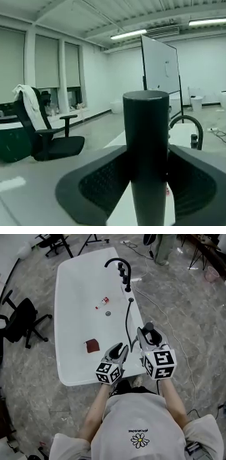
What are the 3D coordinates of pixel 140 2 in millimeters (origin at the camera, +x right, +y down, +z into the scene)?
(462, -2424, 2087)

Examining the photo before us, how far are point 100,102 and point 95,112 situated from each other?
1.391ft

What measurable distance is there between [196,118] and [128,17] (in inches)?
129.53

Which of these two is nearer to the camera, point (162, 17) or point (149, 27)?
point (162, 17)

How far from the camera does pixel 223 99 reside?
289.6cm

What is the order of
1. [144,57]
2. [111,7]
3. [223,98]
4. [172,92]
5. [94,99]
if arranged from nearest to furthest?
[144,57] < [172,92] < [111,7] < [223,98] < [94,99]

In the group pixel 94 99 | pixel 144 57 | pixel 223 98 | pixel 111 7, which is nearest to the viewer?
pixel 144 57

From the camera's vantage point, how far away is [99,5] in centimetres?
226.4

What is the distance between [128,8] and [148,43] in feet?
5.797

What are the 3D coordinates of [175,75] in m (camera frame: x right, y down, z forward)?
(1.163, -0.692, 2.101)

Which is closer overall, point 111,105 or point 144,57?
point 144,57

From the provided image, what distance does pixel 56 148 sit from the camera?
1472 mm

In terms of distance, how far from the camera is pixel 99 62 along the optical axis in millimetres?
4814

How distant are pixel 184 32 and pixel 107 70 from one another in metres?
3.361

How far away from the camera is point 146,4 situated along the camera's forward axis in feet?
7.098

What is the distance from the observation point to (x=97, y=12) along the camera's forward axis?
7.562 feet

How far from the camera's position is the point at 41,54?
10.364 feet

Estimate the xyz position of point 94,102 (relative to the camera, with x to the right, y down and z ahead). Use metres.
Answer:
(-0.675, -0.387, 4.773)

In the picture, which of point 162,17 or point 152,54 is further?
point 162,17

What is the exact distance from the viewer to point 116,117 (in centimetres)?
448.0

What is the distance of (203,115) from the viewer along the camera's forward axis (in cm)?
285.4

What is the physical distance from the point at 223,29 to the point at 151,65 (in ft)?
11.601

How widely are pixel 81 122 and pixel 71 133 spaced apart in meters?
0.804
